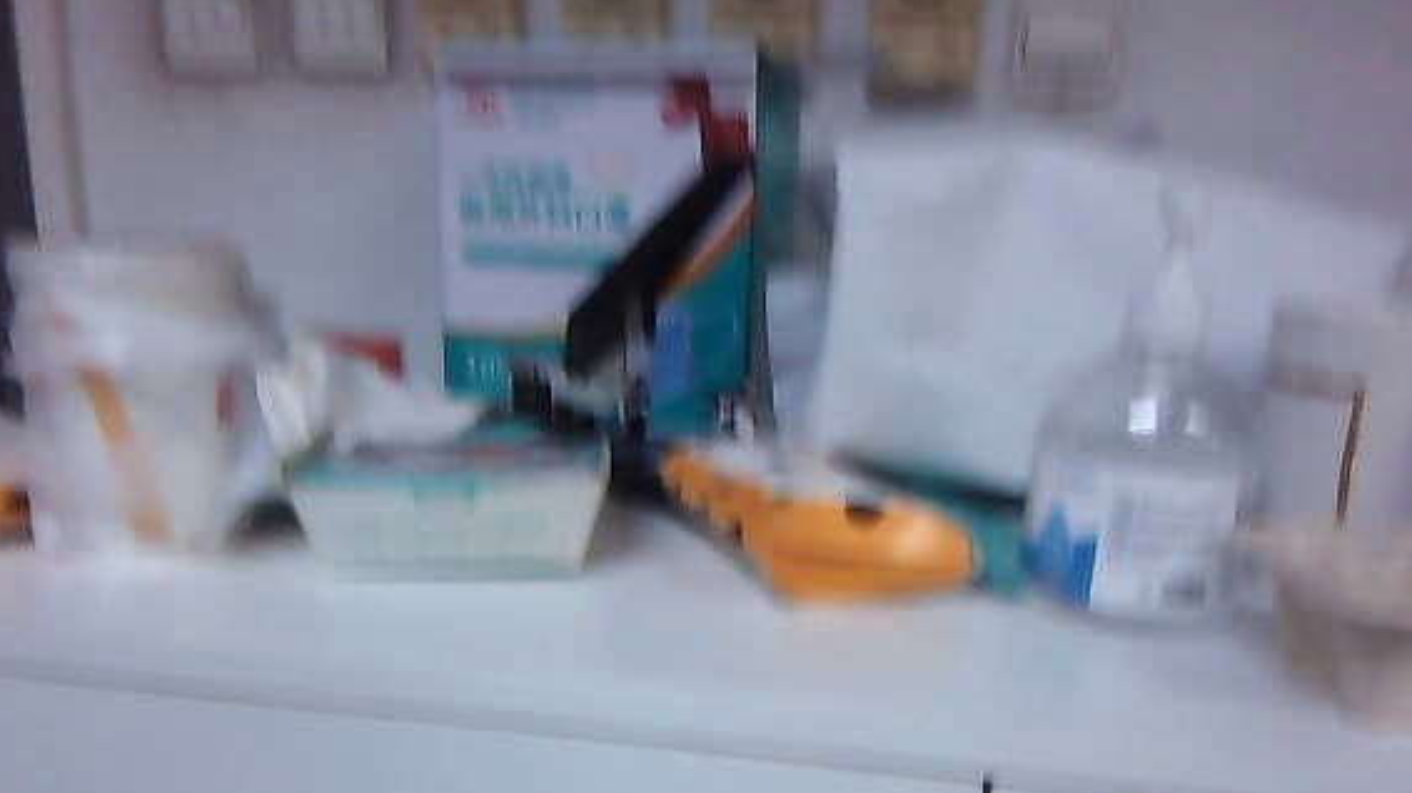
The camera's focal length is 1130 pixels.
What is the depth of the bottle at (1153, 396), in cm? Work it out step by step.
Physical span ≈ 15.7 cm
Endpoints: (1117, 616), (1186, 203)
Apparent span = sqrt((1186 - 1117)^2 + (616 - 203)^2) = 419 px
Distance = focal length * physical span / apparent span = 1130 * 15.7 / 419 = 42.3 cm
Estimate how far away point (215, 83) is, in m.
1.024
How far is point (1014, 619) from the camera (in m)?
0.447
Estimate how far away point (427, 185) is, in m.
1.016
